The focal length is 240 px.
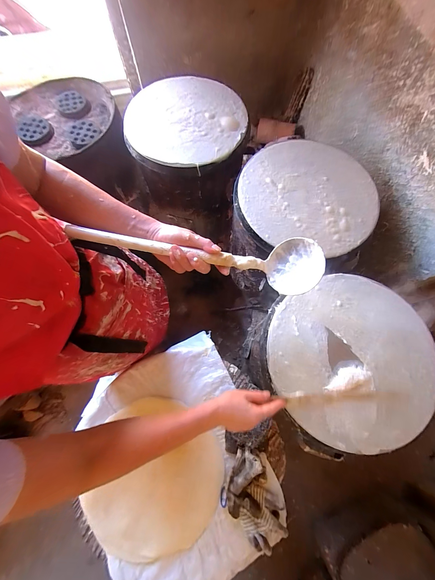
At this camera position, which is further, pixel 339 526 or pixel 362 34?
pixel 339 526

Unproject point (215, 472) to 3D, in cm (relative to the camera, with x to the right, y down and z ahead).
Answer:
(-0.6, 50.0, 65.4)

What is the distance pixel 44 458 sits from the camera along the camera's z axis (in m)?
0.302

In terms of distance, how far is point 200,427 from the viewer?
0.408m

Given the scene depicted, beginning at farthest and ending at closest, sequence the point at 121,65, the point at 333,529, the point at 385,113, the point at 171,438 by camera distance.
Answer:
the point at 121,65 > the point at 333,529 > the point at 385,113 > the point at 171,438

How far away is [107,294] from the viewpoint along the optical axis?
450 mm

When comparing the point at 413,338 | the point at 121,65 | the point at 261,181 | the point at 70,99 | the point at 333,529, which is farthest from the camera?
the point at 121,65

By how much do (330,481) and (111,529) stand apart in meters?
1.136

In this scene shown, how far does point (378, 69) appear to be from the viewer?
79.7 cm

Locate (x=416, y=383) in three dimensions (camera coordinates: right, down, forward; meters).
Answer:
(0.435, 0.204, 0.520)

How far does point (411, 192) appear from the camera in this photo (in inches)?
28.48

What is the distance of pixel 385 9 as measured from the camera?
30.37 inches

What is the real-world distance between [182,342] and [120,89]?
65.81 inches

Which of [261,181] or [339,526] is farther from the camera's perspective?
[339,526]

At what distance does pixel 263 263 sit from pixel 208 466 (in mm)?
605

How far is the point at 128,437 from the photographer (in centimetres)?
35.6

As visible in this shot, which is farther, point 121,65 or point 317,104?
point 121,65

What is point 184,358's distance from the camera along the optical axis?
2.399 feet

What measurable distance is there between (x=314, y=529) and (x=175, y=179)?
1583 mm

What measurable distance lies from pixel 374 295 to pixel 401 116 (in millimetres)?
596

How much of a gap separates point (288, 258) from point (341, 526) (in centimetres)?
140.4

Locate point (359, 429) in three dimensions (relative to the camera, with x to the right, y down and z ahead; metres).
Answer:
(0.295, 0.289, 0.494)

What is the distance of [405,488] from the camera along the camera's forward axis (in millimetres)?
1123
